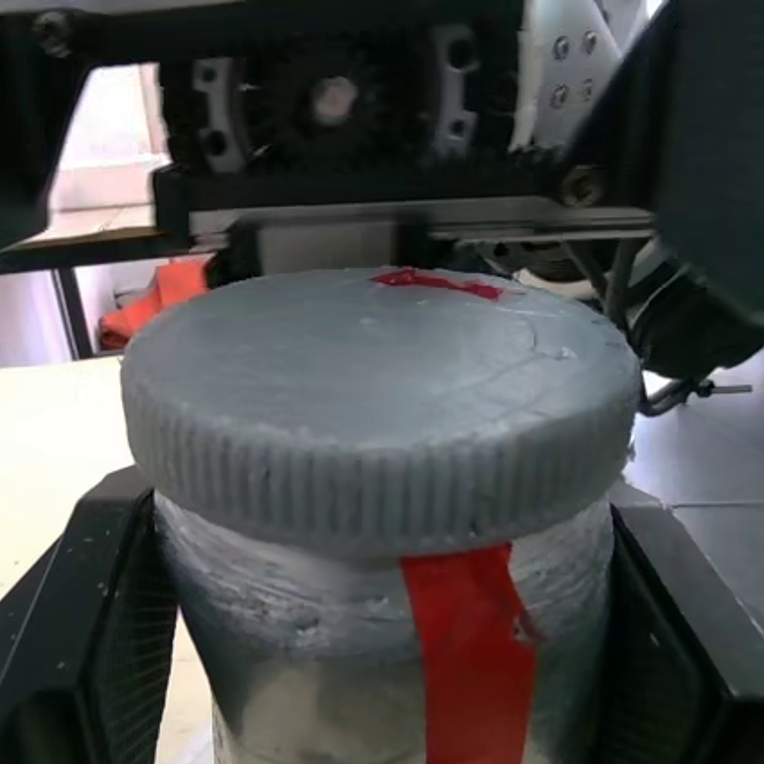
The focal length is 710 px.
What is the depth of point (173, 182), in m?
0.10
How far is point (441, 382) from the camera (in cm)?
6.3
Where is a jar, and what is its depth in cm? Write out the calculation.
Pixel: (376, 757)
Edges: (168, 564), (610, 564)
Apparent size = 610 - 168 = 442 px
Physical size ~ 4.4 cm
Depth = focal length * physical size / apparent size = 710 * 4.4 / 442 = 7.1 cm
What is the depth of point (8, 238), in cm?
9.1
